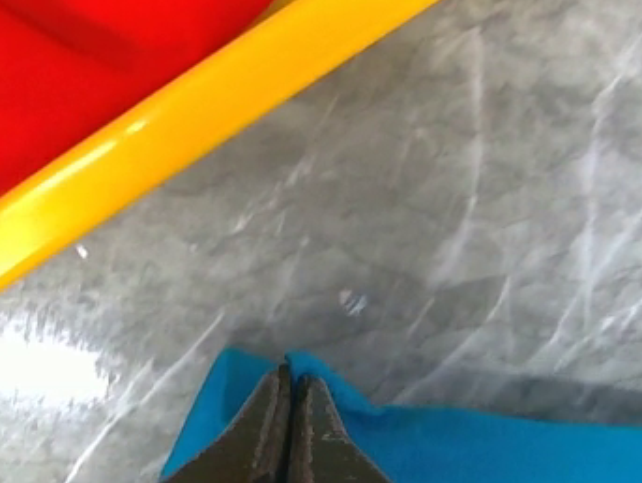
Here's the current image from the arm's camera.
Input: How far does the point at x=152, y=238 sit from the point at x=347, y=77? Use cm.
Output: Approximately 6 centimetres
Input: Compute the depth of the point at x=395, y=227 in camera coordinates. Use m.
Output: Approximately 0.19 metres
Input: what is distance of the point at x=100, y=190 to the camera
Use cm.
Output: Approximately 11 centimetres
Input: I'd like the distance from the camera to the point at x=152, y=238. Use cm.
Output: Approximately 18 centimetres
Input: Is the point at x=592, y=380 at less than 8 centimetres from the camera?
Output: No
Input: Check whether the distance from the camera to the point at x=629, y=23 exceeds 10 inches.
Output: No
